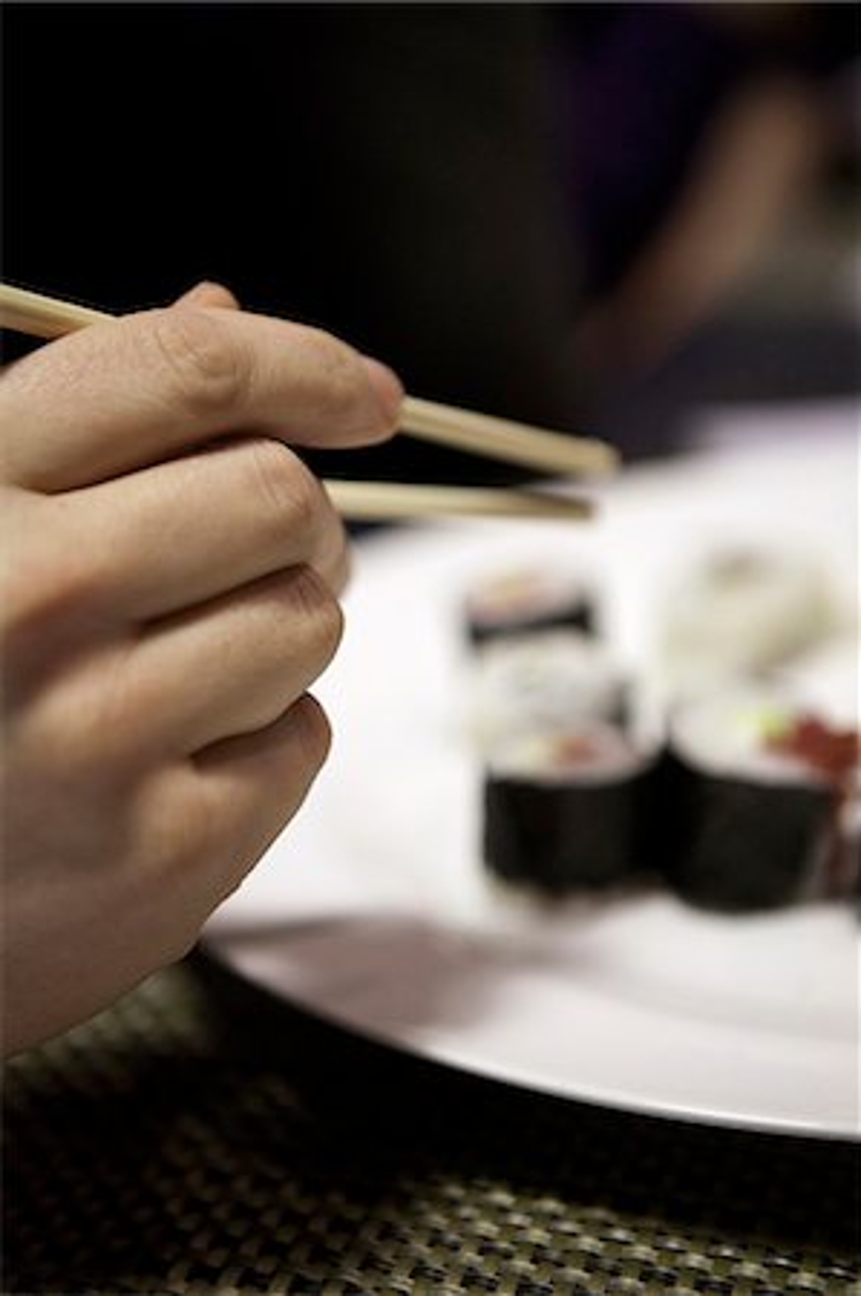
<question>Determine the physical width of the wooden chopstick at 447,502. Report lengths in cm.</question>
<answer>0.6 cm</answer>
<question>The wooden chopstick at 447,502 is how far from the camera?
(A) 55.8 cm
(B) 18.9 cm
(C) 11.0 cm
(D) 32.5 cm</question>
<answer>A</answer>
